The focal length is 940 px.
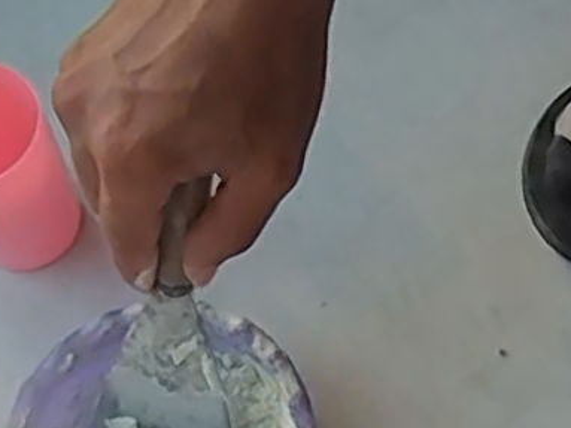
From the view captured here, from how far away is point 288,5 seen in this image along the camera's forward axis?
30.2cm

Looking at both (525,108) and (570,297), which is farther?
(525,108)

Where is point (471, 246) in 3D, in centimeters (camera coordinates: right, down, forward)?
(9.9, 1.8, 49.5)

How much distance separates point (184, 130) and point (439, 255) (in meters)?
0.230

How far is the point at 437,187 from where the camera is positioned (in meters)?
0.512

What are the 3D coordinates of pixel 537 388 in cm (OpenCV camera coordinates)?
(12.4, 8.6, 45.3)

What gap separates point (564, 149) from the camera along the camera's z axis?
1.585 ft

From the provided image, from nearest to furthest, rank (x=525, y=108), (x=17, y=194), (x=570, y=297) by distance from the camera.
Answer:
(x=17, y=194), (x=570, y=297), (x=525, y=108)

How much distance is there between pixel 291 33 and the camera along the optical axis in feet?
0.999

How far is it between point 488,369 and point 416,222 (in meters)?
0.089

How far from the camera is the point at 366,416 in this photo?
0.452 metres

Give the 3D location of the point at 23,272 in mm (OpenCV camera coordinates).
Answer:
(-135, 30, 495)

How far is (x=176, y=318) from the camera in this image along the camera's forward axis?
0.384 m

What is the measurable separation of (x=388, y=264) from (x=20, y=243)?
0.608 ft

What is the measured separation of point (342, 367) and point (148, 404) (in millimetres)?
103

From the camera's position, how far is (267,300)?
0.483 meters

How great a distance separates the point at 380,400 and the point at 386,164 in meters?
0.134

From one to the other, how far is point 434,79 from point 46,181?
22.6 centimetres

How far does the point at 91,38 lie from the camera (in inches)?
12.59

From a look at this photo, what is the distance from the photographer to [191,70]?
0.978 ft

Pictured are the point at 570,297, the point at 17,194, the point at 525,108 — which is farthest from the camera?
the point at 525,108

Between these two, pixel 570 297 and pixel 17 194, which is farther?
pixel 570 297
